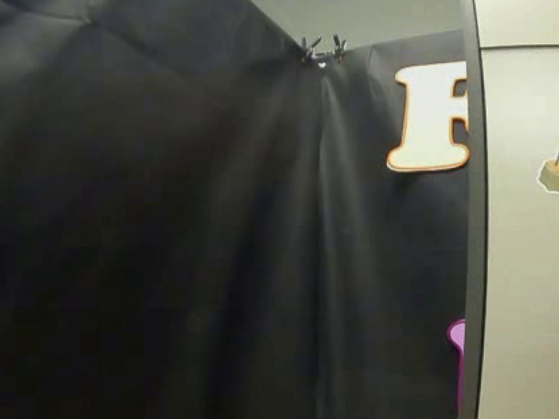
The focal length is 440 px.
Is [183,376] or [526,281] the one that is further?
[183,376]

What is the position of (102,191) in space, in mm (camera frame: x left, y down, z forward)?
(208, -34, 478)

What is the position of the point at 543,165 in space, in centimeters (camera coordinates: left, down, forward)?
(-22.4, -5.5, 32.5)

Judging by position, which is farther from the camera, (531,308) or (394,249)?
(394,249)

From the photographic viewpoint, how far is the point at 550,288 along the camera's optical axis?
293 mm

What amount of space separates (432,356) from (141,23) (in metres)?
0.825

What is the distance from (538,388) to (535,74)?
339 mm

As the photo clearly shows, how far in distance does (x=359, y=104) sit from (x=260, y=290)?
56.7 cm

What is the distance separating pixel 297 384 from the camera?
0.789m

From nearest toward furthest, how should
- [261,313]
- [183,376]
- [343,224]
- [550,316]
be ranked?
1. [550,316]
2. [183,376]
3. [261,313]
4. [343,224]

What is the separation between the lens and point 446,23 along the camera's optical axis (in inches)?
40.29

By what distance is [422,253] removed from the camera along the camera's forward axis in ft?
2.680

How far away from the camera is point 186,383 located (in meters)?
0.543

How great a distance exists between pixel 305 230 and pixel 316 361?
12.68 inches

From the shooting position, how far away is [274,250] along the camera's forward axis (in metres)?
0.818

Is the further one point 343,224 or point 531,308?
point 343,224

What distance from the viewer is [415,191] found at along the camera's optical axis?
86.2 centimetres

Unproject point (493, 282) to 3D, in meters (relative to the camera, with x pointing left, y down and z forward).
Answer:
(-0.179, 0.065, 0.322)

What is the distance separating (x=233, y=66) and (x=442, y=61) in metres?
0.507

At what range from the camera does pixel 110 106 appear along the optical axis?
492 mm

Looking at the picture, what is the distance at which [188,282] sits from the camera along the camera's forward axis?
1.920 ft

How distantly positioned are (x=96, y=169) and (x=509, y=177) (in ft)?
1.420

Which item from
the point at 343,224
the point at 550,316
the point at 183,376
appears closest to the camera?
the point at 550,316
